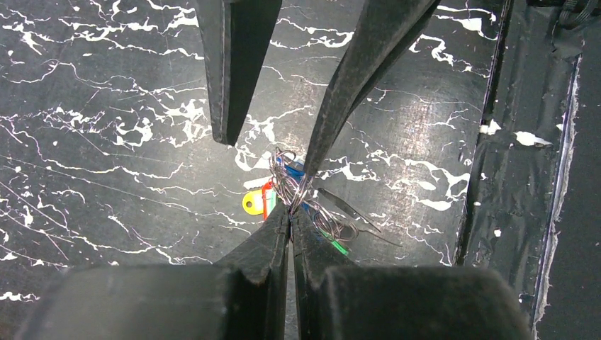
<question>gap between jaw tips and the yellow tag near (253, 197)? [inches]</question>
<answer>5.8 inches</answer>
